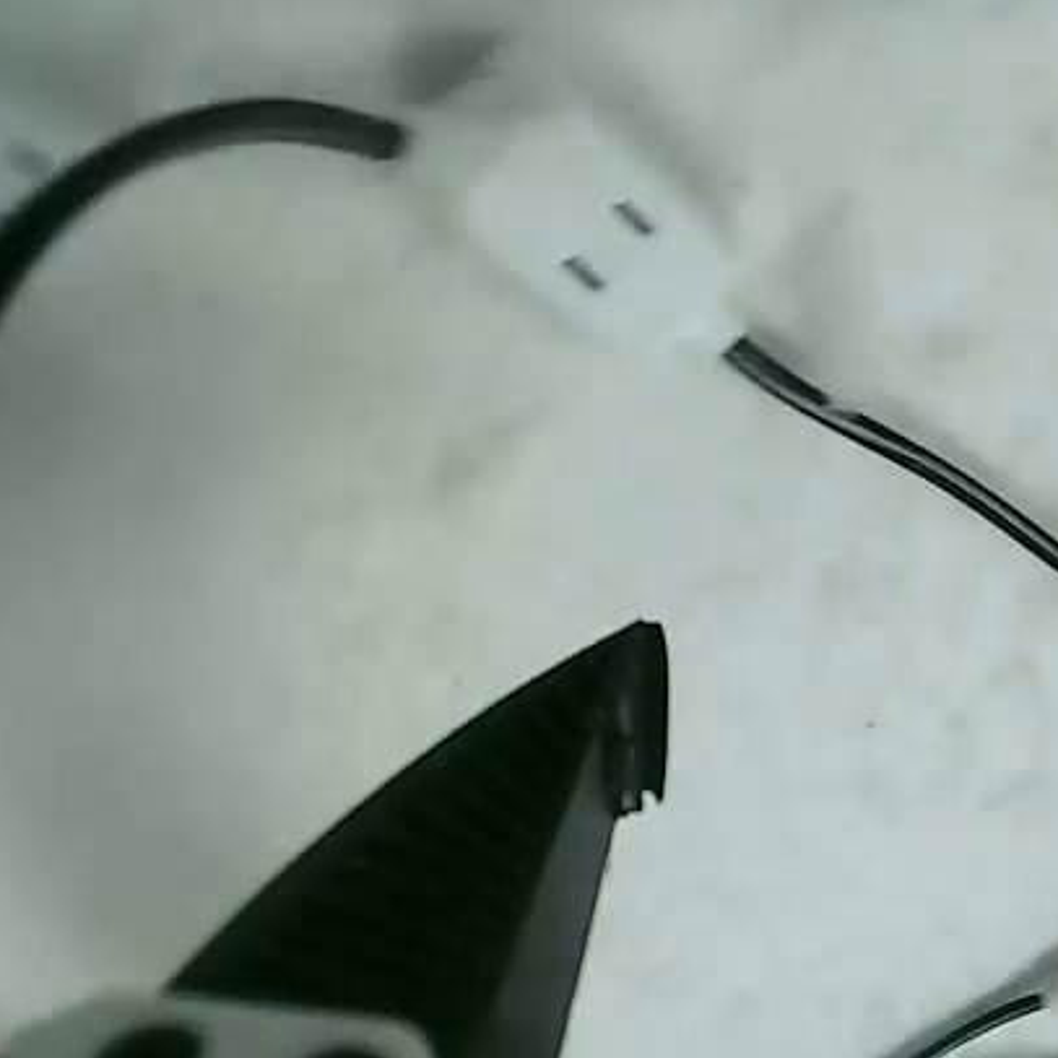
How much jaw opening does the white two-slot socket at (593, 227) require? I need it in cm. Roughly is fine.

3

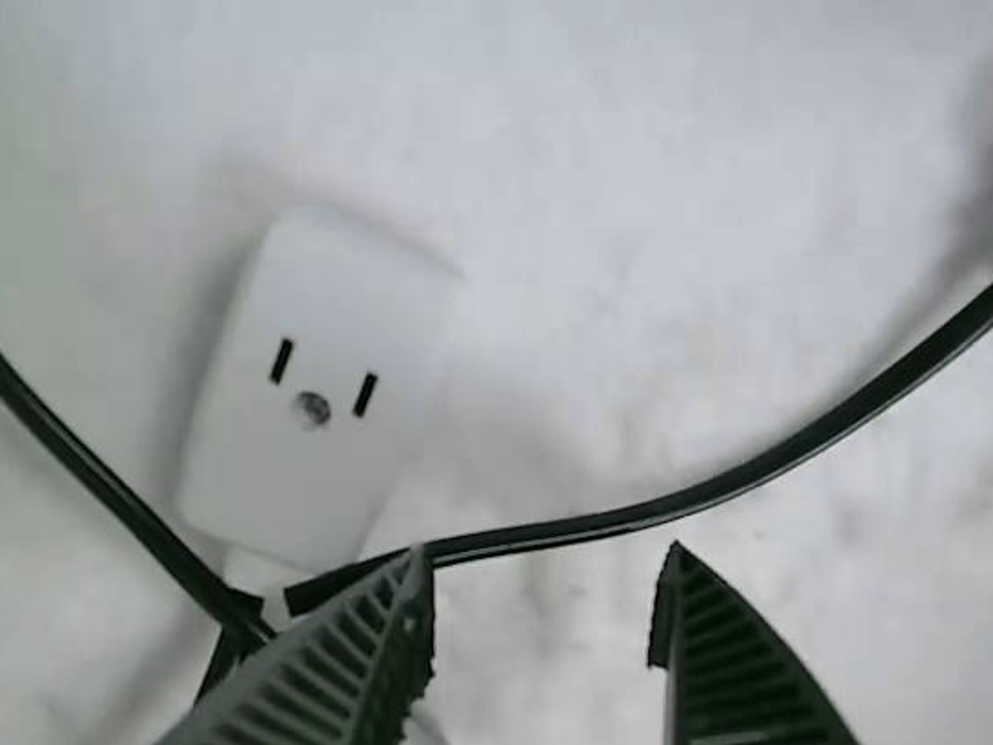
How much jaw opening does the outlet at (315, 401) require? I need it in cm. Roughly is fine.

3

